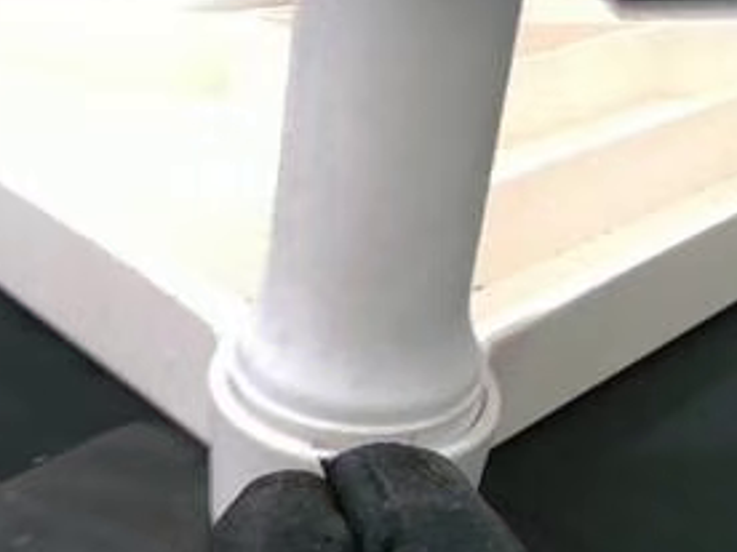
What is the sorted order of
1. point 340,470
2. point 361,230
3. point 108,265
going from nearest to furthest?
point 340,470, point 361,230, point 108,265

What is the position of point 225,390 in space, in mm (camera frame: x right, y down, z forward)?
(-23, 18, 171)

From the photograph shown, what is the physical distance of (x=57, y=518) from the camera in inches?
7.65

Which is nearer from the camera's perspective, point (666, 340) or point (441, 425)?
point (441, 425)

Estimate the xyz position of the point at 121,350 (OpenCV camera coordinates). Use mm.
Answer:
(-54, 16, 233)

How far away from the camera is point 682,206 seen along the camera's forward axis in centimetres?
32.7

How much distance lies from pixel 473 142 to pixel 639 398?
0.12 meters

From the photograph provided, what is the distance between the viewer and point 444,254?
0.15 metres

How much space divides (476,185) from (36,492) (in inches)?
4.22

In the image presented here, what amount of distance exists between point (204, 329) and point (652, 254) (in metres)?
0.10

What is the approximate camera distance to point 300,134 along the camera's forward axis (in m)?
0.15

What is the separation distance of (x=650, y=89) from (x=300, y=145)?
289 millimetres

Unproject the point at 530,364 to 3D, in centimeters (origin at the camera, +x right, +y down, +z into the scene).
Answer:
(3.2, 1.8, 21.7)

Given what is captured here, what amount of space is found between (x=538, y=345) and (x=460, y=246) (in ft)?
0.22

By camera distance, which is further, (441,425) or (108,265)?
(108,265)

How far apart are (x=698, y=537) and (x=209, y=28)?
24.7 cm

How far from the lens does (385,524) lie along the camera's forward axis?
79mm

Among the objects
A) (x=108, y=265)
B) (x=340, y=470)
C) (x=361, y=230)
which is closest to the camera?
(x=340, y=470)

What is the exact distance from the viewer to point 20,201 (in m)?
0.25

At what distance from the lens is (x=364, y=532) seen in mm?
79

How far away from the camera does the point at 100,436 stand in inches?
8.60

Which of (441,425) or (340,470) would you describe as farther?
(441,425)

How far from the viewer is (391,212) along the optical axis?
0.479ft
